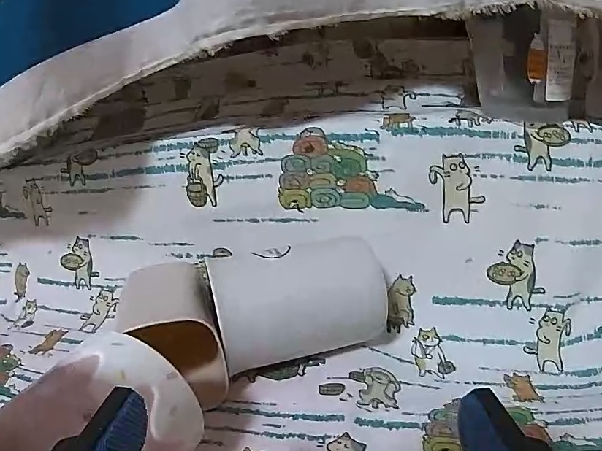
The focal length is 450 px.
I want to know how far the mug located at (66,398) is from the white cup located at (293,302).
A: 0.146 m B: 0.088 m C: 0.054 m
A
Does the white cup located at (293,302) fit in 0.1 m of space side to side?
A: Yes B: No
A
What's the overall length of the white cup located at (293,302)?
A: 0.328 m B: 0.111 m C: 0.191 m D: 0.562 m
B
